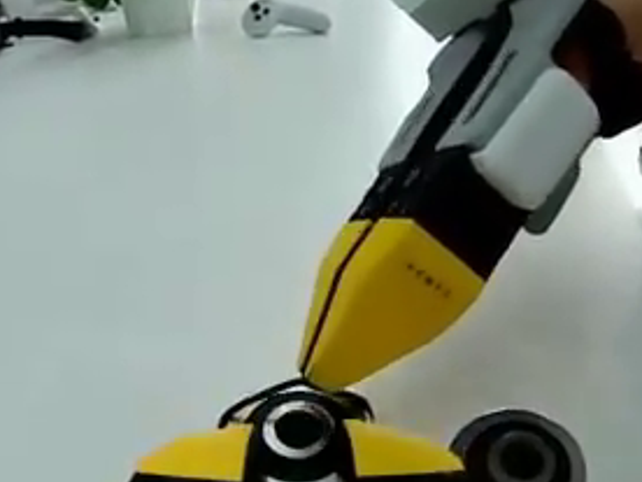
Can you see whether the spot at pixel column 103, row 213 or the spot at pixel column 305, row 364 is farther from the camera? Use a full sentence.
Answer: Between the spot at pixel column 103, row 213 and the spot at pixel column 305, row 364, the object deeper in the scene is the spot at pixel column 103, row 213.
Would you say the spot at pixel column 36, row 310 or the spot at pixel column 631, row 227 is farther from the camera? Use a full sentence.
Answer: Ranking the spot at pixel column 36, row 310 and the spot at pixel column 631, row 227 by depth, the farther comes out as the spot at pixel column 631, row 227.
Do you think the spot at pixel column 496, row 378 or the spot at pixel column 377, row 301 is closer to the camera? Use a full sentence.
Answer: For the spot at pixel column 496, row 378 versus the spot at pixel column 377, row 301, closer to the camera is the spot at pixel column 377, row 301.
The spot at pixel column 319, row 110 to the spot at pixel column 496, row 378, how far? Use a full sentence.
Answer: A straight line from the spot at pixel column 319, row 110 to the spot at pixel column 496, row 378 would be 0.283 metres long.
Camera-to-spot at pixel column 319, row 110 range? Use a full sentence.
Answer: The distance between the lens and the spot at pixel column 319, row 110 is 0.393 metres.
If you measured straight from the spot at pixel column 103, row 213 to the spot at pixel column 377, row 301 with a ruler, what would you get? Use a full sentence.
Answer: The spot at pixel column 103, row 213 and the spot at pixel column 377, row 301 are 0.195 metres apart.
